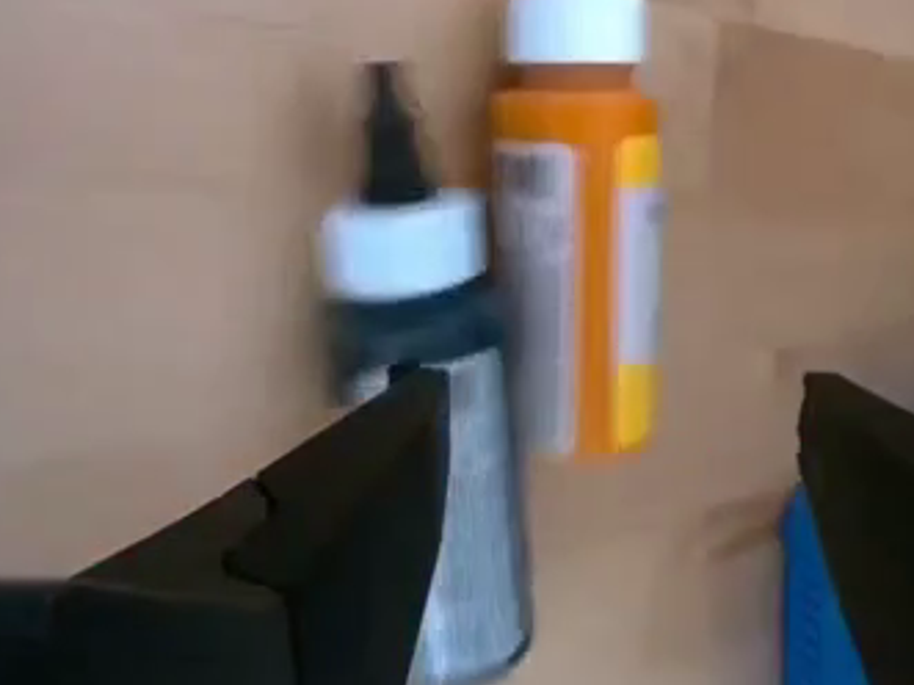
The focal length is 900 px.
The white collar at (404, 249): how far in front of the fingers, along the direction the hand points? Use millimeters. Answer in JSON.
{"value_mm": 54}

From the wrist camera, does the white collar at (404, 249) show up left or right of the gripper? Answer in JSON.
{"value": "left"}

